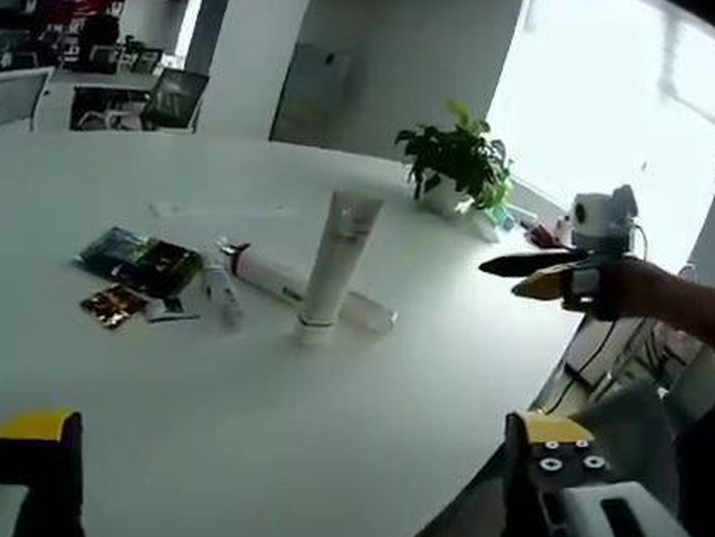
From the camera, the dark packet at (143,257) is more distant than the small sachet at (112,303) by 8.5 cm.
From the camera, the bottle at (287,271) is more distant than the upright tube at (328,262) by 10.3 cm.
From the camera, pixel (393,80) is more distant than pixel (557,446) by 279.9 cm.
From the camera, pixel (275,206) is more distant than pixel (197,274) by 29.2 cm.
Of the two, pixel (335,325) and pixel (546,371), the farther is pixel (546,371).
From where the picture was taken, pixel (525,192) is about 235.1 cm away.
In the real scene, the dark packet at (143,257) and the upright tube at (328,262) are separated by 26.2 cm, point to point.
